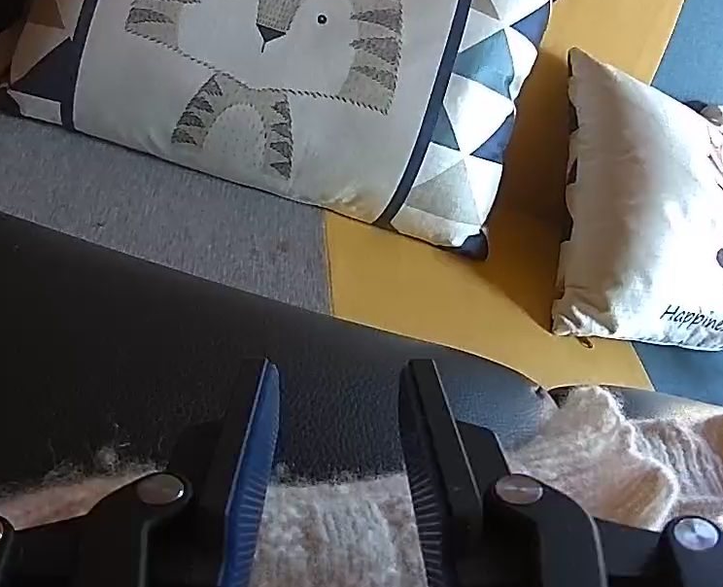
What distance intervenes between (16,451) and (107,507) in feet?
0.236

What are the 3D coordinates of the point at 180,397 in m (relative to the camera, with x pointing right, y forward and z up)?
(-0.050, 0.160, -0.030)

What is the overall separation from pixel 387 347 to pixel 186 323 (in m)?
0.070

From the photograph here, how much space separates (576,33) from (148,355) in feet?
2.133

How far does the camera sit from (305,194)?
22.07 inches

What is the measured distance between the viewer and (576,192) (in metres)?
0.627

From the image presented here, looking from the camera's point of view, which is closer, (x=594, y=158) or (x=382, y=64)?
(x=382, y=64)

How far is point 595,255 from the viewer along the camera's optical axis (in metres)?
0.606

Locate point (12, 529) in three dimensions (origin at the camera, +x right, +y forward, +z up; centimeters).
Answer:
(-4.9, 7.0, -3.5)

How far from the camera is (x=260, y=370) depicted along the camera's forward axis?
0.377 feet

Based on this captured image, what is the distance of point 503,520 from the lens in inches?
3.16

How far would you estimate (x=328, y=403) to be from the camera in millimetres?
180

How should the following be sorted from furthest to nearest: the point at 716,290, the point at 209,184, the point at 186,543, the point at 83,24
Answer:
the point at 716,290 > the point at 209,184 > the point at 83,24 > the point at 186,543

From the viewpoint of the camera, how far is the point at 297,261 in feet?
1.713

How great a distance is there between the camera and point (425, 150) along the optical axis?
0.543 meters

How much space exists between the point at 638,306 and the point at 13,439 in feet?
2.029

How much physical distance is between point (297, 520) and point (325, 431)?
1.94 inches

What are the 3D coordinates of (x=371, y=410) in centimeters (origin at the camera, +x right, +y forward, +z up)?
(0.3, 18.4, -3.7)

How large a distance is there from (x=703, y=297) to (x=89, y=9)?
28.50 inches

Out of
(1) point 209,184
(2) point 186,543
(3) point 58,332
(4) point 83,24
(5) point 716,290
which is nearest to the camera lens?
(2) point 186,543

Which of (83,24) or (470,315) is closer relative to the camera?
(83,24)

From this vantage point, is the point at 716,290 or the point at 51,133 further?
the point at 716,290

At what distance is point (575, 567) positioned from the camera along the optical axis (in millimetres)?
69
